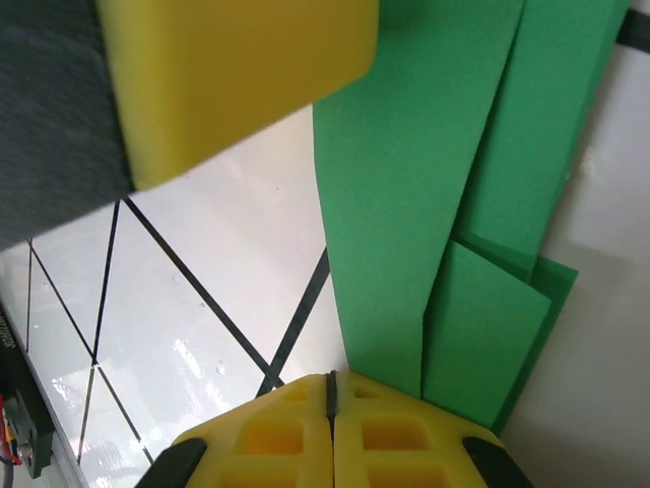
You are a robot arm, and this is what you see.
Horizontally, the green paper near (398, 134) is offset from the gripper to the right.
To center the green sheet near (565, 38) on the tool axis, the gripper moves 3.1 cm right and 7.4 cm up.
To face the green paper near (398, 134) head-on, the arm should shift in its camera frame up.
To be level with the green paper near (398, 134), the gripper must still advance 0.6 cm.
